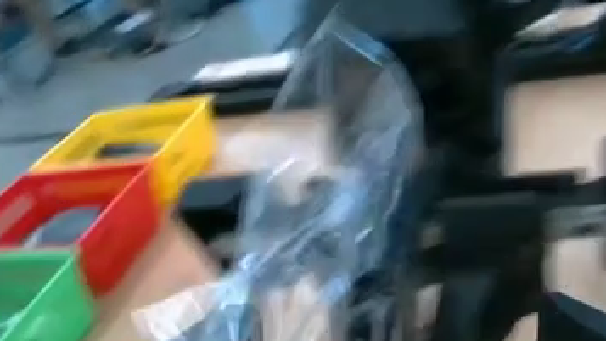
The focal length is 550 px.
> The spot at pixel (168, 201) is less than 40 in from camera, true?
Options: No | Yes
Yes
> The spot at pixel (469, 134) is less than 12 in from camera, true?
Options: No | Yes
Yes
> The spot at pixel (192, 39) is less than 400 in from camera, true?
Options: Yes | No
Yes
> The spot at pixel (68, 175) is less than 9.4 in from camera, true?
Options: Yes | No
No
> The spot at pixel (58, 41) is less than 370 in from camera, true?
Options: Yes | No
Yes
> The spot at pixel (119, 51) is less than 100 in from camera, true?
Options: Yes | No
No
